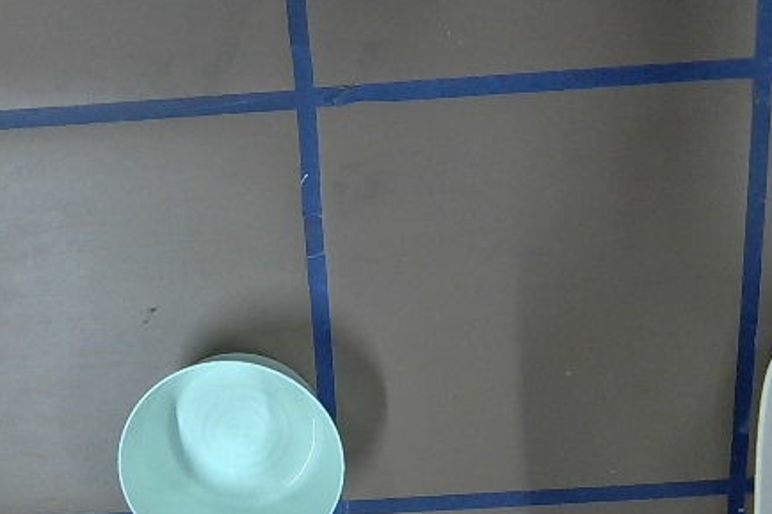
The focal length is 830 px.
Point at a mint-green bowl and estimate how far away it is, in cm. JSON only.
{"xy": [232, 454], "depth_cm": 47.7}
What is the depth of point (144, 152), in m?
0.435
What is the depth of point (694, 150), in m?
0.431
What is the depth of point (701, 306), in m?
0.453
